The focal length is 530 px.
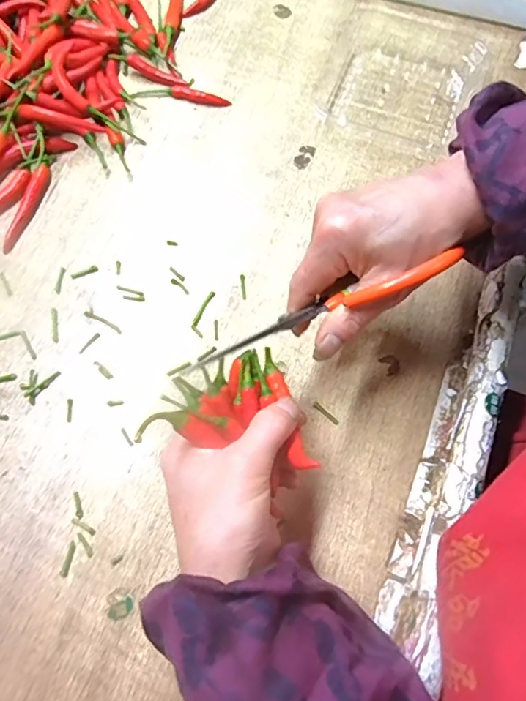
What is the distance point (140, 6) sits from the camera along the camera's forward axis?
0.503 metres

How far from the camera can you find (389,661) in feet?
0.918

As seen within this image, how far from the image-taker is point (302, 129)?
1.527 ft

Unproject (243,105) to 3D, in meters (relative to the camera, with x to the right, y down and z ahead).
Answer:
(-0.017, -0.221, 0.474)

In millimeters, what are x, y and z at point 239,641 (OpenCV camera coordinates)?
(-11, 131, 237)

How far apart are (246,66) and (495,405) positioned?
1.222 ft

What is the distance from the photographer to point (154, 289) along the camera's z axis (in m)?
0.407

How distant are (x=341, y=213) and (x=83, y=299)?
218 millimetres

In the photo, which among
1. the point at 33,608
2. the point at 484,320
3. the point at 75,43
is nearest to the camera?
the point at 33,608

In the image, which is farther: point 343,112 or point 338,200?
point 343,112

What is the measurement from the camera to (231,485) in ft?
0.884

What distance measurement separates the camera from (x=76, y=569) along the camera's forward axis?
13.25 inches

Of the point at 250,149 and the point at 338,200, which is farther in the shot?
the point at 250,149

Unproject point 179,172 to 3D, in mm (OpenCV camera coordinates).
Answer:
(-71, -152, 448)

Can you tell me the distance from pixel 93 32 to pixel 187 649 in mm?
498

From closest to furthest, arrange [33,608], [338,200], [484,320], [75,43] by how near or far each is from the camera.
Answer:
[338,200]
[33,608]
[484,320]
[75,43]

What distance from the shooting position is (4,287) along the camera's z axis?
1.335 ft

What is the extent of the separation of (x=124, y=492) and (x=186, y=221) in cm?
21.7

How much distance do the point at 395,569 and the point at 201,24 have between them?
0.511 metres

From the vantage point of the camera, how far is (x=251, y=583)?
9.64 inches

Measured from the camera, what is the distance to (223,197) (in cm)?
44.1

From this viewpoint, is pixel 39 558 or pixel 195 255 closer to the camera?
pixel 39 558

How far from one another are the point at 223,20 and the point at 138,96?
12.6cm
